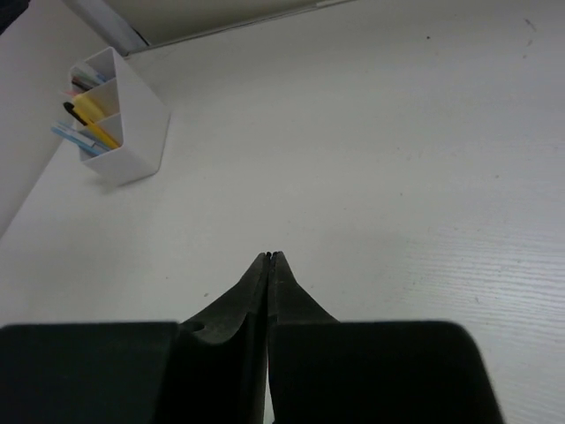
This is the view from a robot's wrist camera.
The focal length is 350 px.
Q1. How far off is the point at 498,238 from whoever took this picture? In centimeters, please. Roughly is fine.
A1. I'd say 30 centimeters.

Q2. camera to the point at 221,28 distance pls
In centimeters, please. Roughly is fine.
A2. Looks like 68 centimeters.

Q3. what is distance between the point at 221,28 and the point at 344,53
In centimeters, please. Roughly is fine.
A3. Straight line: 31 centimeters.

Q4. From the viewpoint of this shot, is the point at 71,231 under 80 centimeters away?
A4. Yep

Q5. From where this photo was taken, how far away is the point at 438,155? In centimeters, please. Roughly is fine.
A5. Its depth is about 36 centimeters.

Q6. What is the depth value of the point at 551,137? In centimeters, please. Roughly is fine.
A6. It's 32 centimeters away.

